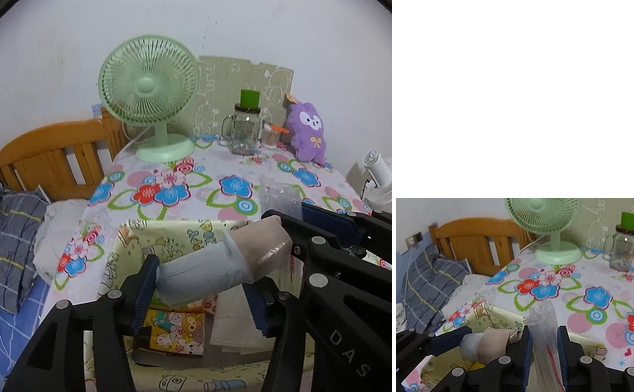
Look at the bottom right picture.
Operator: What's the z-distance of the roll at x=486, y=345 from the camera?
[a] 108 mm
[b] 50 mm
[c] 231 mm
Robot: [a] 108 mm
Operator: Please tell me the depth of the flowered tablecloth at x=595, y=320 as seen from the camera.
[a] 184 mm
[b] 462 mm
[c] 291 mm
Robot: [c] 291 mm
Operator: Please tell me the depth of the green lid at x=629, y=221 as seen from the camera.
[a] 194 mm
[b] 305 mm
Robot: [b] 305 mm
